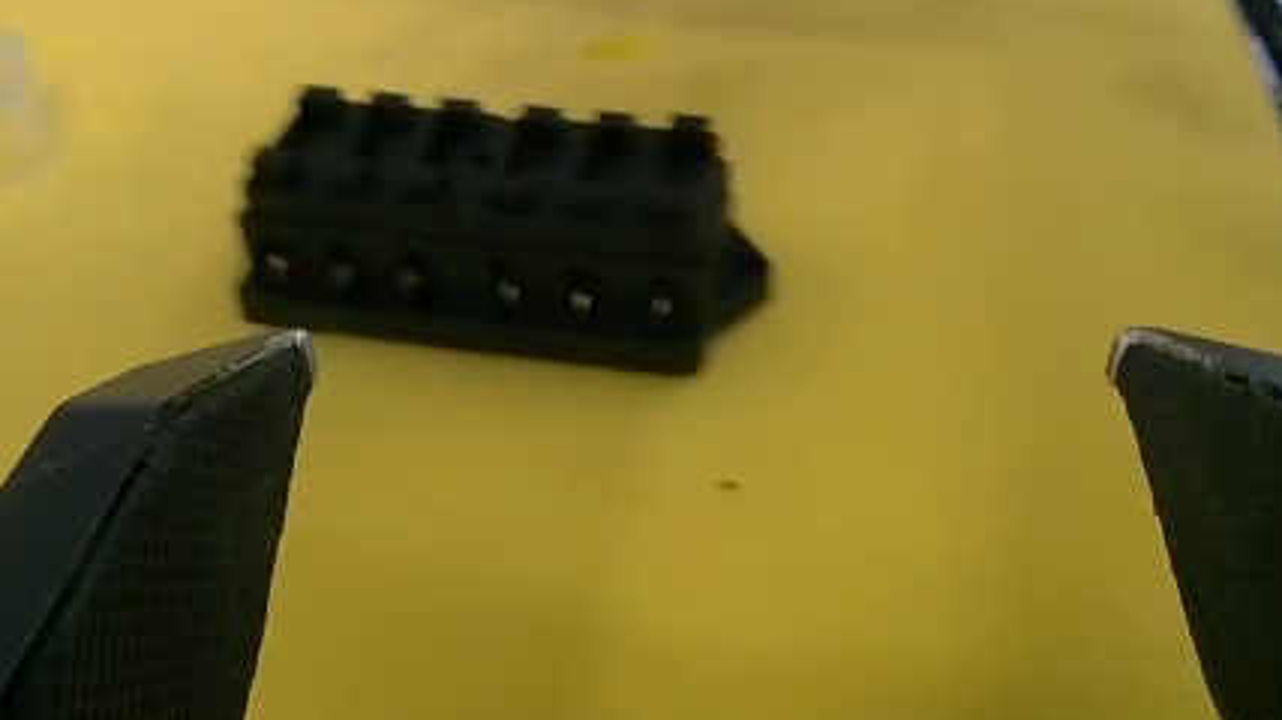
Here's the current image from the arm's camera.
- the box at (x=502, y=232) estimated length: 98 millimeters
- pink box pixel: not in the image
